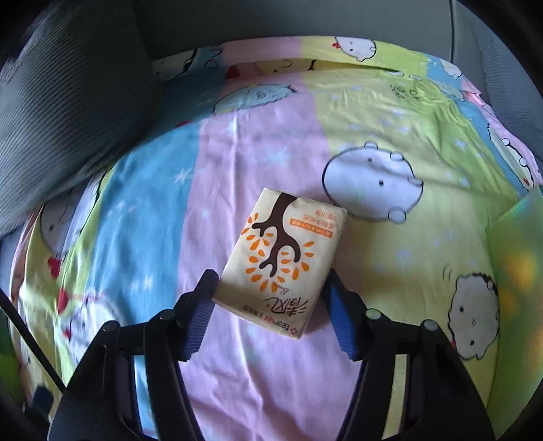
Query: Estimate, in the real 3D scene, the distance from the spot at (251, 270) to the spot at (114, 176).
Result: Straight line: 20.4 cm.
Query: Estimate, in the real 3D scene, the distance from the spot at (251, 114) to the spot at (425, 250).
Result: Straight line: 19.4 cm.
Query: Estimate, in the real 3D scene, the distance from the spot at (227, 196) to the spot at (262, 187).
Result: Straight line: 2.8 cm.
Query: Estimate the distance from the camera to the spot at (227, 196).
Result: That's 15.4 cm.
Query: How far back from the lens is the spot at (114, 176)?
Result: 18.4 cm, roughly.
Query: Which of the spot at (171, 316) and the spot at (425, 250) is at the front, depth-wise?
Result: Going with the spot at (171, 316).
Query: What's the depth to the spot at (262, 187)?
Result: Roughly 15.3 cm from the viewpoint.
